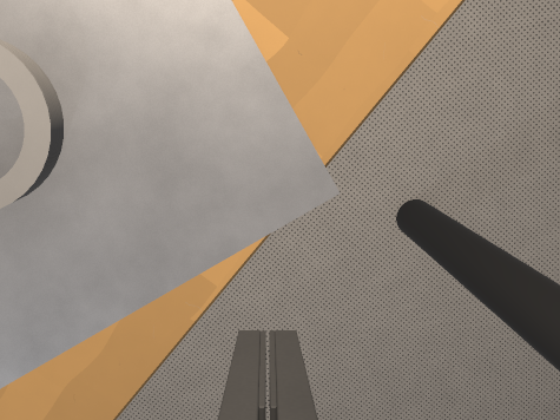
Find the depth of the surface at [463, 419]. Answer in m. 1.450 m
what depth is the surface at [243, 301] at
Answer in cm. 133.7 cm
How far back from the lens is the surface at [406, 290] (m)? 1.360 m
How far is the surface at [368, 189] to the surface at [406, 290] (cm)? 27.7 cm
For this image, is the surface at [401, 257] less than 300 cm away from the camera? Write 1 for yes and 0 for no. 1
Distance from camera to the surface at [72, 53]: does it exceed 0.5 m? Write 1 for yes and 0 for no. 0
